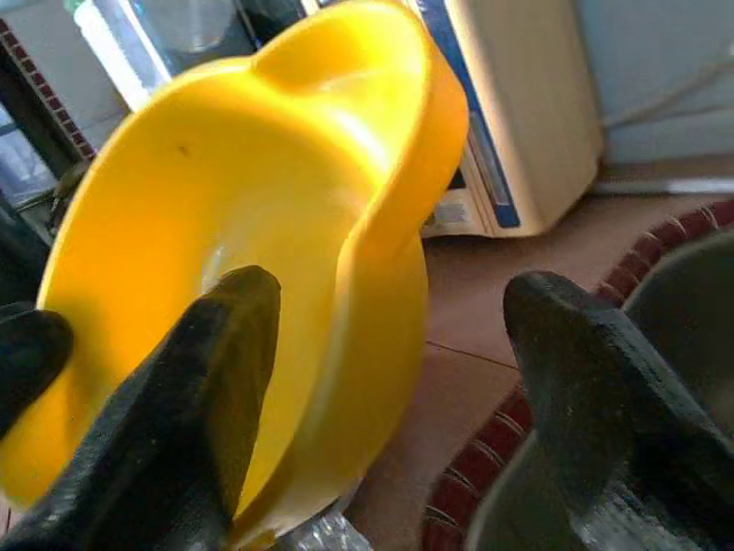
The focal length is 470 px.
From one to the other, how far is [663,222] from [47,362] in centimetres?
34.6

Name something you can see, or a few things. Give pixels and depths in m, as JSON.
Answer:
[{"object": "bowl", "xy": [229, 196], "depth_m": 0.150}]

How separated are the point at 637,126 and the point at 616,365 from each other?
1.299ft

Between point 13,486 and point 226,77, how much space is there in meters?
0.12

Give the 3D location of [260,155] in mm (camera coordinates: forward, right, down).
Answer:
(139, -31, -34)

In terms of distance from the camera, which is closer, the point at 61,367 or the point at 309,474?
the point at 309,474

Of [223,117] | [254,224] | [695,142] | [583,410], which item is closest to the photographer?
[583,410]

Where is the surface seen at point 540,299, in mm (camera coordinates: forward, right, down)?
(87, 33, 6)

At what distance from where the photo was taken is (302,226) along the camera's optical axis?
0.15 metres

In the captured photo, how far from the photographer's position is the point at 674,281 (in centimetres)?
28.4

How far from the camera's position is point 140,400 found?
58 mm

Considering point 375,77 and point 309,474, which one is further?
point 375,77

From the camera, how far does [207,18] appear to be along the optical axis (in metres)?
0.41

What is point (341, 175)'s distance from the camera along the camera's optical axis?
0.431 feet

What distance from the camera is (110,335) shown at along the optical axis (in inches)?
6.11

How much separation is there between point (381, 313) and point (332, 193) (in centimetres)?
6.7

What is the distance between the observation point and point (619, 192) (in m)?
0.36

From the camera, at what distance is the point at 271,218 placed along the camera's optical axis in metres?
0.15
